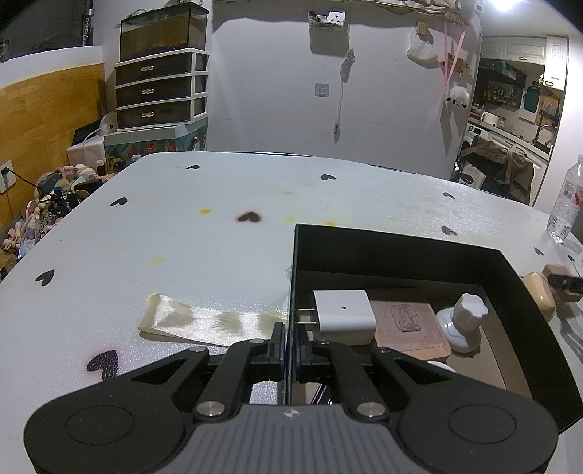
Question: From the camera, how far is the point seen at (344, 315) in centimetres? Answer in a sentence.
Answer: Along the camera's viewing axis, the point seen at (344, 315) is 18.6 centimetres out.

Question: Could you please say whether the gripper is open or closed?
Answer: It appears to be closed.

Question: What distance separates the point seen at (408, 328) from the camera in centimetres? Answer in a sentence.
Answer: Along the camera's viewing axis, the point seen at (408, 328) is 19.5 centimetres out.

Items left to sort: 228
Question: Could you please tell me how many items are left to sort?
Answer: 228 items

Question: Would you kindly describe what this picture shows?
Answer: A black gripper reaches over a dark open box holding several white and tan items on a white table with dark heart shapes, with drawers, a grey wall and a kitchen area behind it.

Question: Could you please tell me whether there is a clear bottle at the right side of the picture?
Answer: Yes, there is.

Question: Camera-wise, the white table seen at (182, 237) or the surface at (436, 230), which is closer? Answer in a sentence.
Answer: Between the white table seen at (182, 237) and the surface at (436, 230), the one that comes first in depth is the white table seen at (182, 237).

